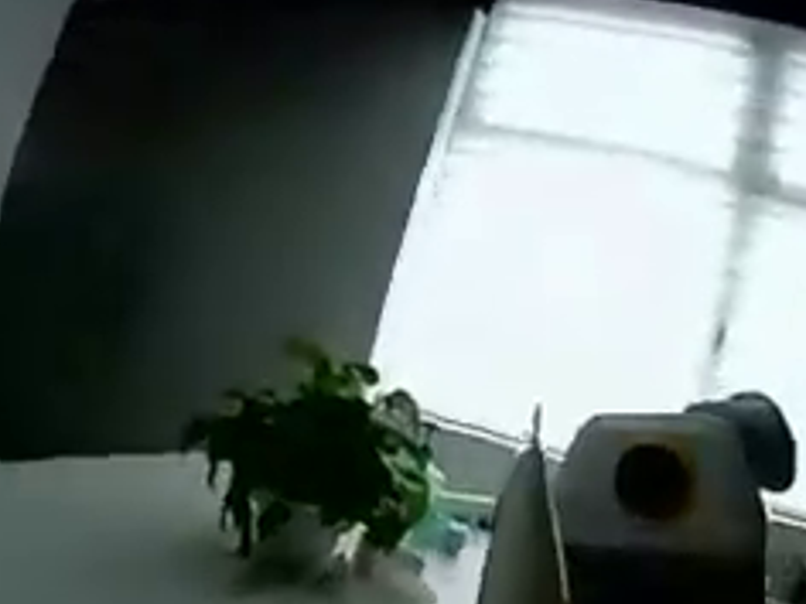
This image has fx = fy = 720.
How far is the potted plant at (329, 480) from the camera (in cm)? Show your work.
Physical size ~ 32.0 cm
Edges: (259, 390), (383, 548)
Size in the image = sqrt((383 - 259)**2 + (548 - 390)**2) = 201 px
Distance = focal length * physical size / size in the image = 720 * 32.0 / 201 = 114.6 cm
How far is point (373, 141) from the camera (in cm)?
272.6
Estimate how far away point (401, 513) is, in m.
1.128
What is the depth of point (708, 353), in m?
2.466
